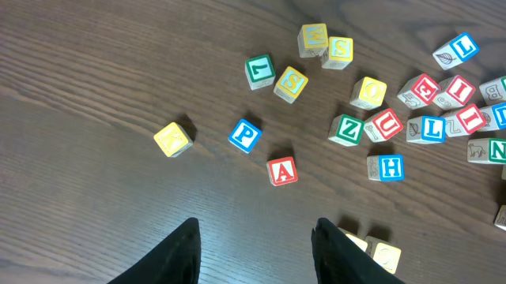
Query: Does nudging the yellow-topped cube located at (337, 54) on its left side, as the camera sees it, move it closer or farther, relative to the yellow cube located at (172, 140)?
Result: farther
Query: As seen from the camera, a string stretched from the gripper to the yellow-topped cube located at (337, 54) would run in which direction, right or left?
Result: right
